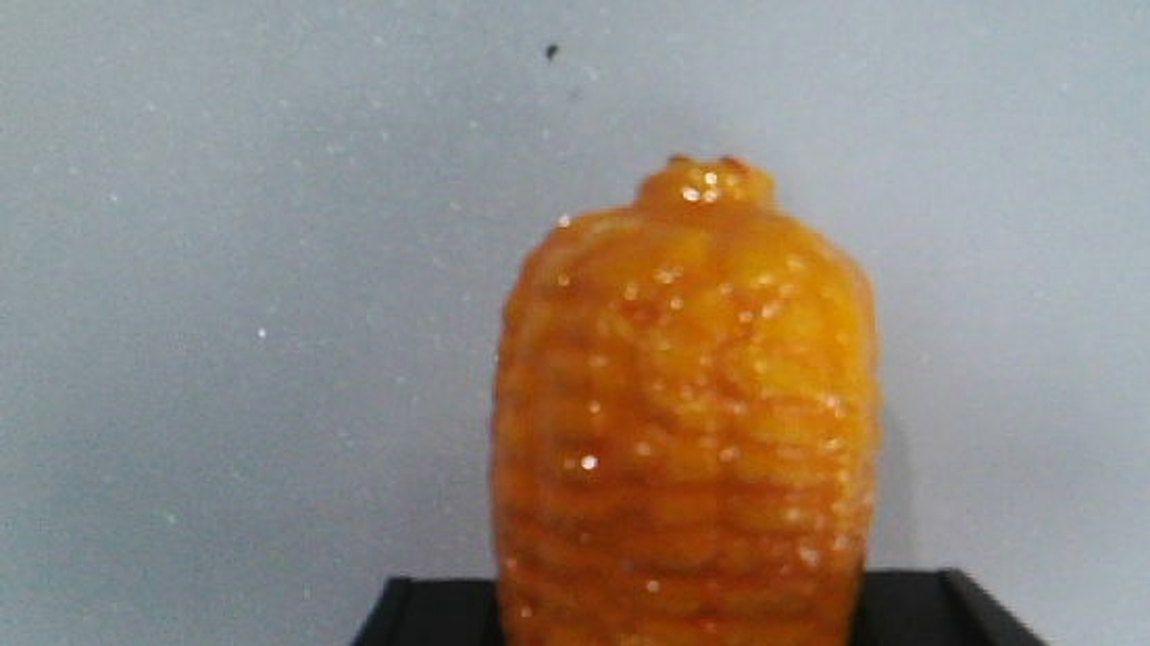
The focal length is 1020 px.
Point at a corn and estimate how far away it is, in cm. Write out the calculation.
Position in the image: (688, 430)
Edges: (494, 528), (867, 528)
Apparent span = 867 - 494 = 373 px
Real span ≈ 3.8 cm
Distance = focal length × real span / apparent span = 1020 × 3.8 / 373 = 10.4 cm
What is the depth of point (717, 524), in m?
0.097
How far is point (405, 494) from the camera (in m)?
0.150
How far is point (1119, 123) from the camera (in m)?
0.147
